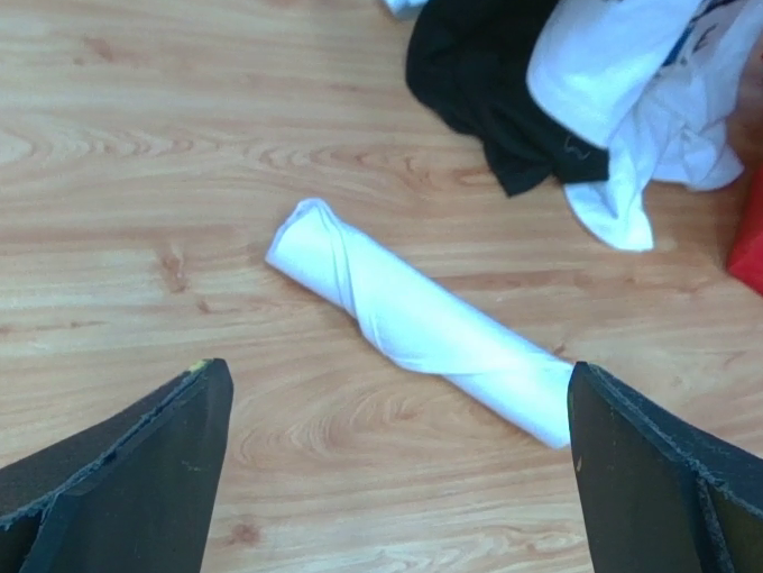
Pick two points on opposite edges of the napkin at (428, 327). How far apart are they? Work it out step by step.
Physical span ~ 5.8 cm
Endpoints: (403, 367), (451, 293)
Span in the image = sqrt((451 - 403)**2 + (367 - 293)**2) = 88 px
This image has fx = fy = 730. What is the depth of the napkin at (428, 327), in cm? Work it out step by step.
Distance from the camera = focal length * physical span / span in the image = 730 * 5.8 / 88 = 48.1 cm
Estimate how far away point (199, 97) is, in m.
0.534
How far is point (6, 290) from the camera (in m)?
0.425
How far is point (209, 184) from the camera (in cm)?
50.6
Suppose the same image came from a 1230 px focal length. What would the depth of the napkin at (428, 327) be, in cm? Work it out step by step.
Distance from the camera = focal length * physical span / span in the image = 1230 * 5.8 / 88 = 81.1 cm
